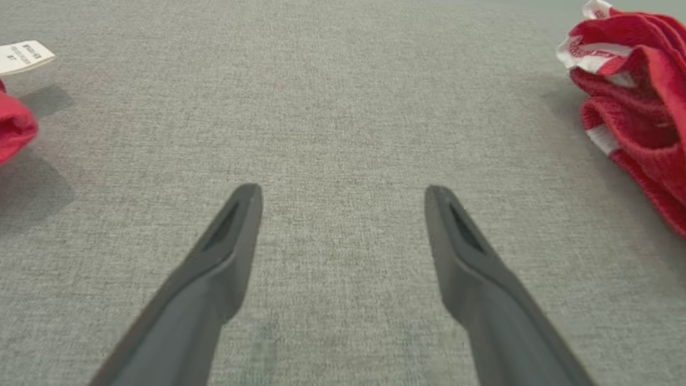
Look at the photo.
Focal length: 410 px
Given the point at (150, 112) and the point at (523, 298), the farther one from the lens is the point at (150, 112).
Given the point at (544, 243) and the point at (553, 73), the farther one from the lens is the point at (553, 73).
Given the point at (40, 198) and the point at (101, 118), the farther one from the lens is the point at (101, 118).
The camera is separated from the point at (203, 169) by 17.9 cm.
Straight-line distance, the point at (101, 118) to the point at (523, 298): 20.0 cm.
From the point at (203, 169) to the point at (40, 198) it is 6.5 cm.
